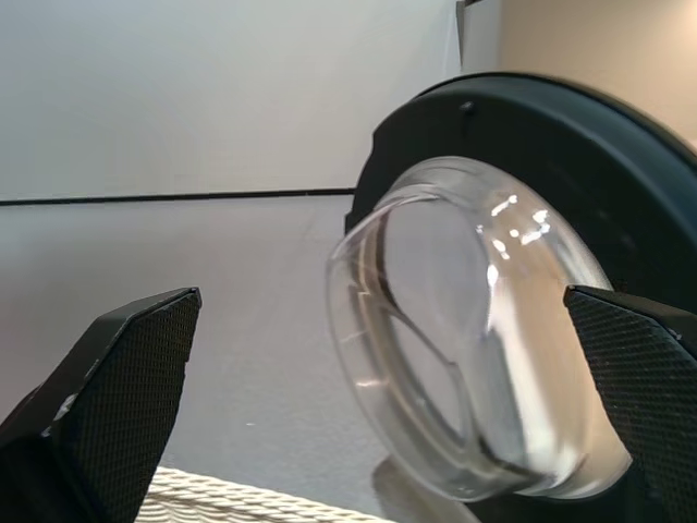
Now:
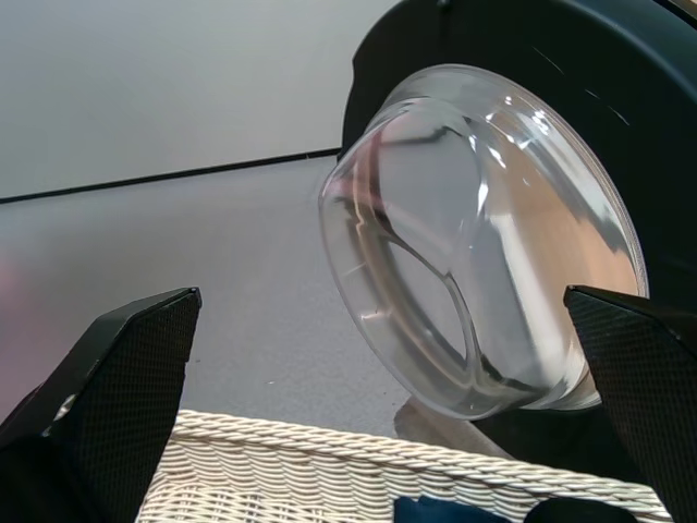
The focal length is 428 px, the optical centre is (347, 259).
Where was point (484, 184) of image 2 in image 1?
[490, 277]
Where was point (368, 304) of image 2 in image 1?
[366, 372]
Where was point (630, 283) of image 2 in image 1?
hidden
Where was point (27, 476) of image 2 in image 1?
on the gripper
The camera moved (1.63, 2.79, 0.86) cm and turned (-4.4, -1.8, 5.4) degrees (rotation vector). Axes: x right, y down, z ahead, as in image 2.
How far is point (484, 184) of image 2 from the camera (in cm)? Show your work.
In image 1: (490, 277)
Lens distortion: small
Without the rotation = (490, 277) rotated by (4.4, 1.8, -5.4) degrees = (505, 230)
Shift in y = 230 - 184 = 46 px
Pixels from centre = 230 - 259 = -29 px
Depth = (focal length * move down - pixels from centre * move ahead) / shift = (428 * 2.79 - (-29) * 0.86) / 46 = (1194.12 - (-24.94)) / 46 = 1219.06 / 46 = 26.5 cm
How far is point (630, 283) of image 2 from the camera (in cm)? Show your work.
In image 1: hidden, so can't triangulate
Depth by eye ~ 22.2 cm
